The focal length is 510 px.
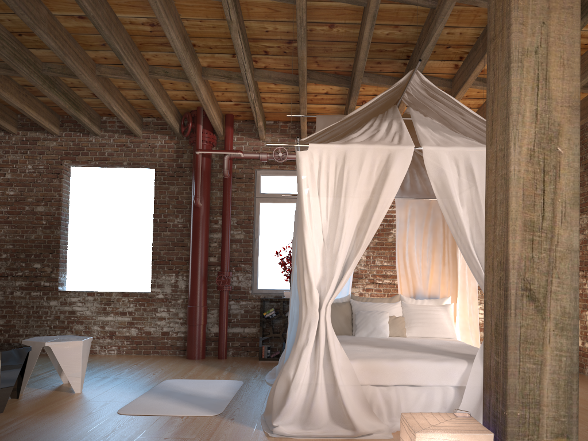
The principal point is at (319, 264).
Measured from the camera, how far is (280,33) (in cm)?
494

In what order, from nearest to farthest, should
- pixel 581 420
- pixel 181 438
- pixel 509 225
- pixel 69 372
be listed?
pixel 509 225
pixel 181 438
pixel 581 420
pixel 69 372

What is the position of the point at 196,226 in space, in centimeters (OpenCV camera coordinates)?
(-168, -51, 689)

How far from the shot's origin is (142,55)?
17.7 feet

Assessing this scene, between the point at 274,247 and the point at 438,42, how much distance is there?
11.5 feet

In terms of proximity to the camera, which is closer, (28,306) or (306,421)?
(306,421)

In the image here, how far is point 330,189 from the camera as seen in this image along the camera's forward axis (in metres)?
3.74

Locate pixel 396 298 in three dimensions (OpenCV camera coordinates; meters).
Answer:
(0.90, 0.40, 5.91)

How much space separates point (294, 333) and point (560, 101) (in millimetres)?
3900

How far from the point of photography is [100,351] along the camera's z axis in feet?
23.3

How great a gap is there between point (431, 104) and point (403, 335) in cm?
247

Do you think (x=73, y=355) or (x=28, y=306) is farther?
(x=28, y=306)

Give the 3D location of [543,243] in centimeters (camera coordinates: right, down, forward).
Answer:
(89, -8, 202)

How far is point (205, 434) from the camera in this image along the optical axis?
3536 millimetres

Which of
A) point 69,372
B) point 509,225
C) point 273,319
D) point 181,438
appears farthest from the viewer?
point 273,319

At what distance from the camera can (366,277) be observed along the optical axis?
7.22 meters

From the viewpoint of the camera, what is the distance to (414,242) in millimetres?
5941

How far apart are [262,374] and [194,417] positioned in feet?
6.36

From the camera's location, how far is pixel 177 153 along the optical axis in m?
7.23

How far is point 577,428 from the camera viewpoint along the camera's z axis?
200 cm

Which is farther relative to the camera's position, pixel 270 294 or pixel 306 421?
pixel 270 294

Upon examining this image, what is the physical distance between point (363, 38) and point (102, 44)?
2730 millimetres

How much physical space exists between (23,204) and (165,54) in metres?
3.38
